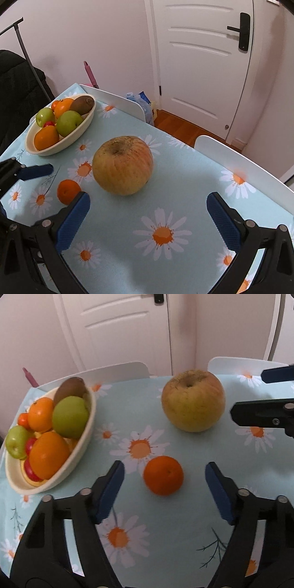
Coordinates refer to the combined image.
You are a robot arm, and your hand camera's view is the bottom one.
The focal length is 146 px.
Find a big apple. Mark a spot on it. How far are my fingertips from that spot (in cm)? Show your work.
Where the fingertips would meet: pixel (165, 466), depth ≈ 13.1 cm
Big apple: pixel (193, 400), depth ≈ 13.0 cm
Ahead = object depth − fingertip depth = 13.0 − 13.1 = -0.1 cm
Right of the fingertips ≈ 2.5 cm
Down from the fingertips ≈ -6.0 cm
Distance = √(ahead² + right² + down²) = √((-0.1)² + 2.5² + (-6.0)²) = 6.5 cm
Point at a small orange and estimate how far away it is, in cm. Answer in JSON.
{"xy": [163, 478], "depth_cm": 11.4}
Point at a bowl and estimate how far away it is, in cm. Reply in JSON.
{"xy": [81, 444], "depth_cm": 13.4}
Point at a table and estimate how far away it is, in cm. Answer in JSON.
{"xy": [190, 451], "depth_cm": 16.1}
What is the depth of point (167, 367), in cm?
113.0
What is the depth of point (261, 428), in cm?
17.2
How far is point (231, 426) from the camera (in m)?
0.18
